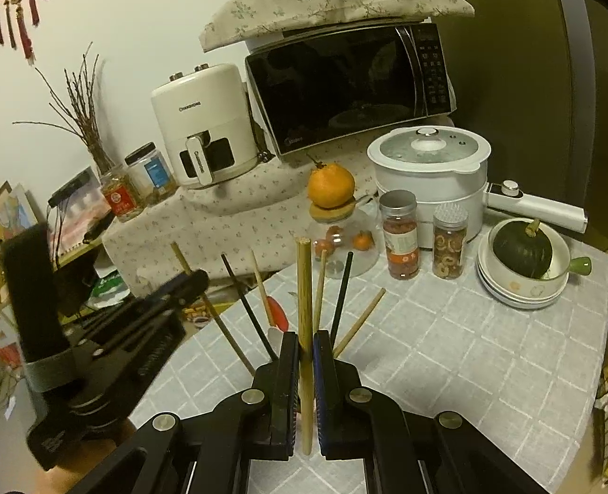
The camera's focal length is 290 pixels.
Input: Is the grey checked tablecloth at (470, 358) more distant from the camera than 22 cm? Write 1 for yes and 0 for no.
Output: 1
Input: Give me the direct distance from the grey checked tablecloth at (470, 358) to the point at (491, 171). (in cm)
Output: 68.0 cm
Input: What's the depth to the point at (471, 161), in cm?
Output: 39.2 cm
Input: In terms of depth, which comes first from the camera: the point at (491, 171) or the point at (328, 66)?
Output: the point at (328, 66)
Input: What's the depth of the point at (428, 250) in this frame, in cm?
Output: 52.0 cm
